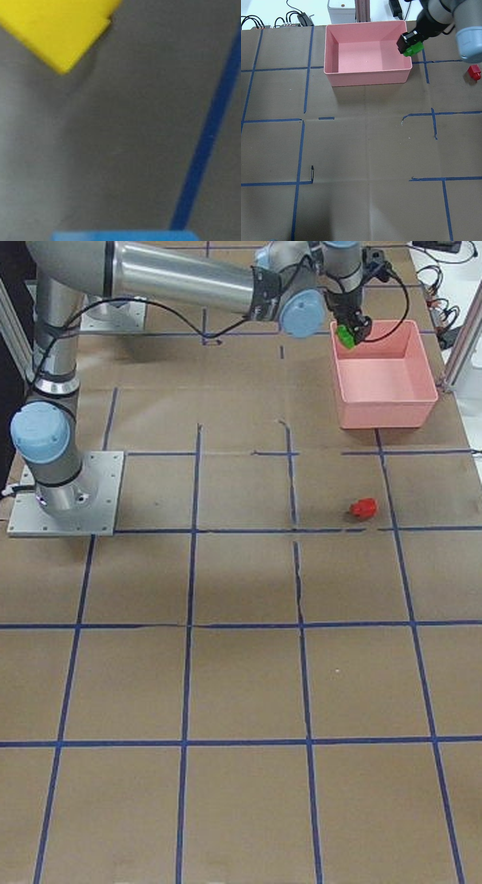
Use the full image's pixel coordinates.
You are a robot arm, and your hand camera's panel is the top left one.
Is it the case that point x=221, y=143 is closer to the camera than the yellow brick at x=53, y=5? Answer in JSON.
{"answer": false}

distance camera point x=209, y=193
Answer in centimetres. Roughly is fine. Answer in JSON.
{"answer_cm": 35}

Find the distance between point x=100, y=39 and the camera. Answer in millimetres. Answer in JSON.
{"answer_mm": 339}

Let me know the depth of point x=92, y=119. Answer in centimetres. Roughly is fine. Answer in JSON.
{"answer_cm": 34}

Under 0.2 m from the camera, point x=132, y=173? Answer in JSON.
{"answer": false}

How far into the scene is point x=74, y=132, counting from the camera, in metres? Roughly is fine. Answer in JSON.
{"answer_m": 0.34}

